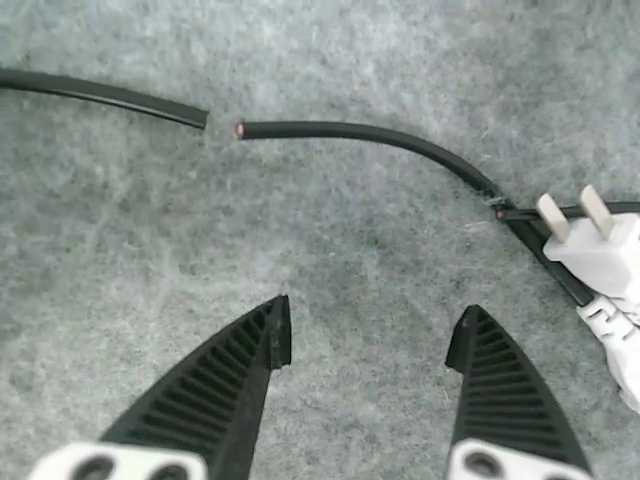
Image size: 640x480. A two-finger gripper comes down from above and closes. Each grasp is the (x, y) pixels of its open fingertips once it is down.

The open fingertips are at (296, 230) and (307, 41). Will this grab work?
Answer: Yes

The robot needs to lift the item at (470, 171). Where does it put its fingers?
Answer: [[313, 222], [320, 51]]

